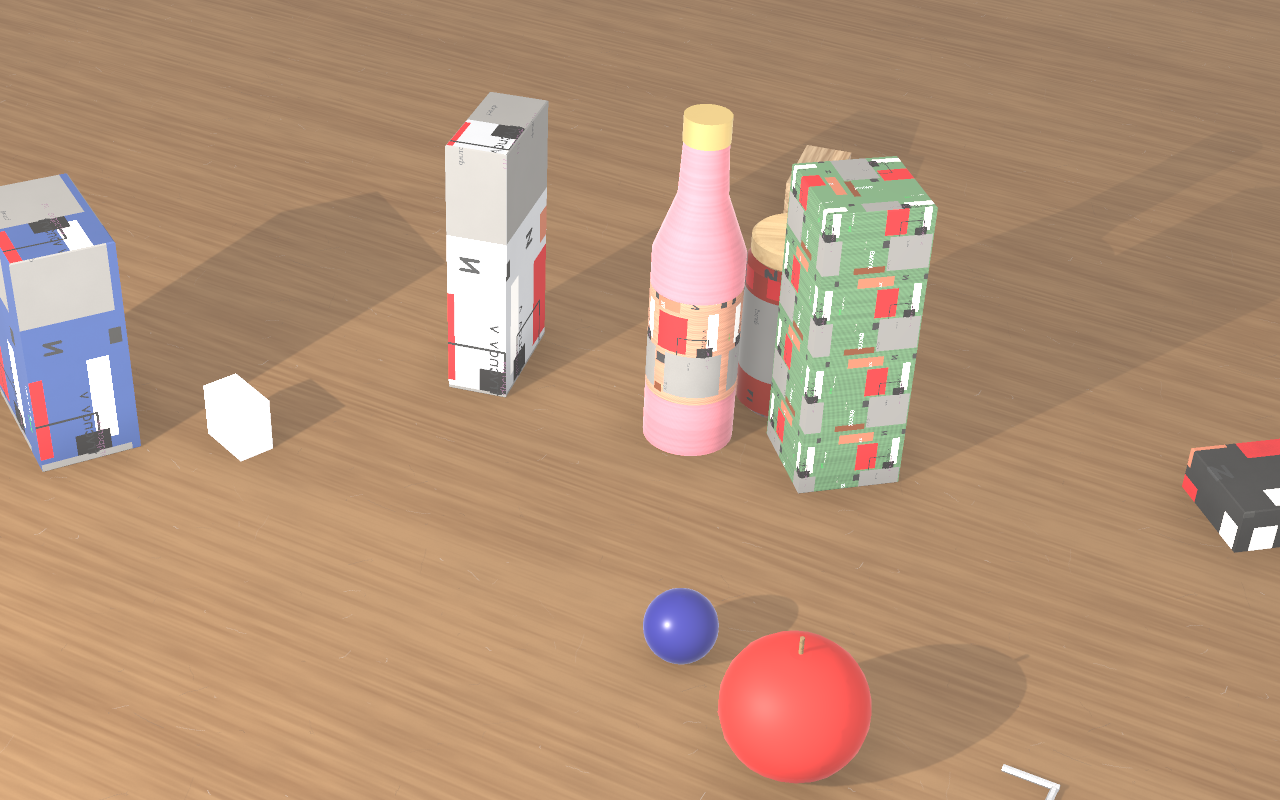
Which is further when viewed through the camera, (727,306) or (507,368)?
(507,368)

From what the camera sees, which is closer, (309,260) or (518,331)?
(518,331)

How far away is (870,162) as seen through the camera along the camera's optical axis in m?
1.162

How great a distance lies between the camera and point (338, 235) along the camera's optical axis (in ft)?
4.827

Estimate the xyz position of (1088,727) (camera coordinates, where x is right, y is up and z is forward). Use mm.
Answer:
(247, -181, 1044)

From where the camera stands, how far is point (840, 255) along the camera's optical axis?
3.673 ft

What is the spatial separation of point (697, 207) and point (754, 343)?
0.132m

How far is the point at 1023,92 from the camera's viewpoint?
175.1 centimetres

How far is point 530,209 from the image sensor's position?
4.155 feet

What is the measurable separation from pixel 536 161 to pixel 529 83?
1.579 feet

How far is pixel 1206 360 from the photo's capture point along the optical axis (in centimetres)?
137.1

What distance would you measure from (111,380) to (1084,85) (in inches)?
38.87

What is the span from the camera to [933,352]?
1.364m

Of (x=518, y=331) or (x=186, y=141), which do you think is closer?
(x=518, y=331)

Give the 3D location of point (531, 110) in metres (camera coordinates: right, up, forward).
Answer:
(-0.071, 0.190, 1.246)

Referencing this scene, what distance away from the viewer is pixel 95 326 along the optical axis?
3.823ft

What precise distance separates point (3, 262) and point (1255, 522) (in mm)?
777
